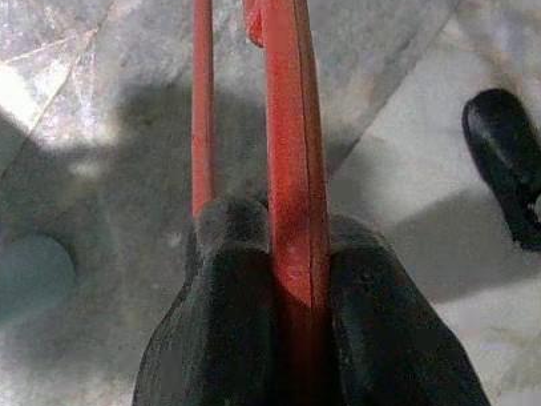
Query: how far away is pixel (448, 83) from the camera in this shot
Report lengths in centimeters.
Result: ~62.8 centimeters.
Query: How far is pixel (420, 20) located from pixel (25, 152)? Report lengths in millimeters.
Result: ~478 millimeters.
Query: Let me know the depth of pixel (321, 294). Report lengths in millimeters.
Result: ~69 millimeters.
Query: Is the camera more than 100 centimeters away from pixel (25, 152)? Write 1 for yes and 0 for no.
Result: 0
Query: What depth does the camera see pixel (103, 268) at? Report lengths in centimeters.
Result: ~63.5 centimeters.
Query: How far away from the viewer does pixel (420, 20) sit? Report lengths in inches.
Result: ~24.3 inches.
